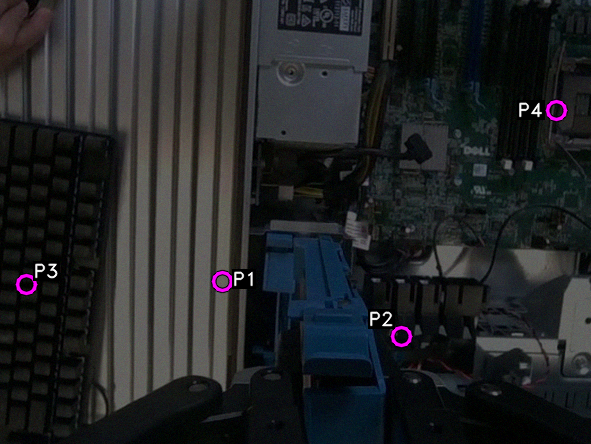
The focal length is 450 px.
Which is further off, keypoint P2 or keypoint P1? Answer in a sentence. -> Of keypoint P2 and keypoint P1, the one sitting further away is keypoint P1.
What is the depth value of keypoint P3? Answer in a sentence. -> The photo places keypoint P3 at a depth of 41.4 centimetres.
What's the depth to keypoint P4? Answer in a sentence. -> The camera sees keypoint P4 at a depth of 42.4 centimetres.
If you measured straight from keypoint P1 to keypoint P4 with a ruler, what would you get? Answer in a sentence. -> Keypoint P1 and keypoint P4 sit about 36.7 centimetres from each other.
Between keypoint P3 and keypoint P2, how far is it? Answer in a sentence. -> A straight line from keypoint P2 to keypoint P3 would be 34.3 centimetres long.
